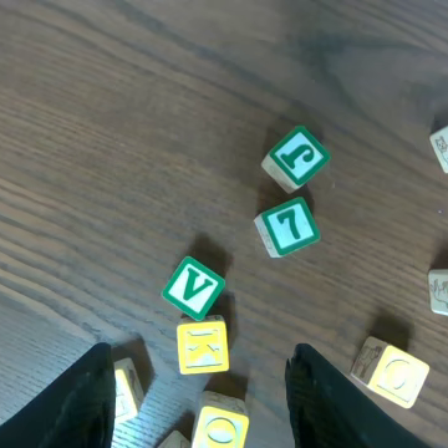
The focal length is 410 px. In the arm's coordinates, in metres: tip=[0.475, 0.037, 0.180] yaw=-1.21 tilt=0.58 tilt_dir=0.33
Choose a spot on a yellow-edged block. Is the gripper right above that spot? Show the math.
Yellow-edged block: pixel (202, 337)
Going straight down, the gripper lands at: (190, 310)
Gap right in the picture ~ 0.008 m
Gap up in the picture ~ -0.017 m
Picture right, in the arm's axes = (cos(yaw), sin(yaw)) = (cos(-1.21), sin(-1.21)) = (0.353, -0.936)
Picture up, in the arm's axes = (-sin(yaw), cos(yaw)) = (0.936, 0.353)
Move = gap right * picture right + gap up * picture up = 0.008 * (0.353, -0.936) + (-0.017) * (0.936, 0.353) = (-0.013, -0.013) m
Goal = tip + move = (0.475, 0.037) + (-0.013, -0.013) = (0.462, 0.024) m
Length of the move = sqrt((-0.013)**2 + (-0.013)**2) = 0.018 m
Lined up (within 0.02 m)? 0.018 < 0.02, so yes
